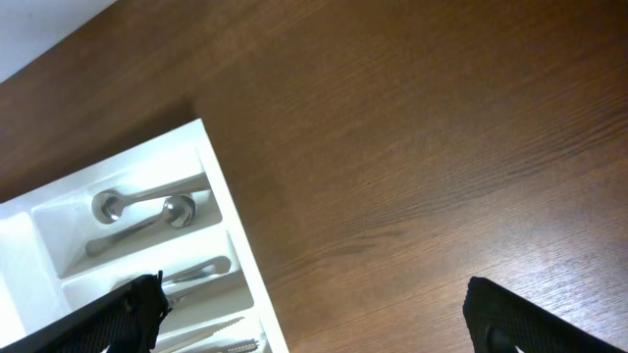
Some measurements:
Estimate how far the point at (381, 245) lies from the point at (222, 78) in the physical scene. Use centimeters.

roughly 27.9 centimeters

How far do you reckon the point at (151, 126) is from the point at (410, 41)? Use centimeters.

roughly 33.4 centimeters

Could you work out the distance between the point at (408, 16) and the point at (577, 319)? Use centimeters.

roughly 38.1 centimeters

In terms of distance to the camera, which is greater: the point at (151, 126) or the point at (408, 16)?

the point at (151, 126)

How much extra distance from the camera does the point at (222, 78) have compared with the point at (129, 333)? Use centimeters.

roughly 31.1 centimeters

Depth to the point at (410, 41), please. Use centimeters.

roughly 35.3 centimeters

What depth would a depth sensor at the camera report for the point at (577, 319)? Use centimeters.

roughly 34.5 centimeters

